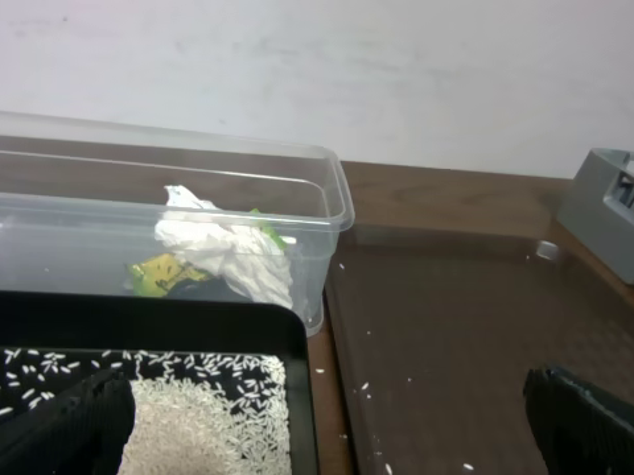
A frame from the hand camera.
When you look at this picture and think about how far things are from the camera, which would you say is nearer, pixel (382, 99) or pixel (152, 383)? pixel (152, 383)
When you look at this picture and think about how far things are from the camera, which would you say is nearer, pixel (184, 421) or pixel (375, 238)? pixel (184, 421)
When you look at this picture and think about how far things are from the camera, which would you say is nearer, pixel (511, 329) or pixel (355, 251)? pixel (511, 329)
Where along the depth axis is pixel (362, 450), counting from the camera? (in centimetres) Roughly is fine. about 25 centimeters
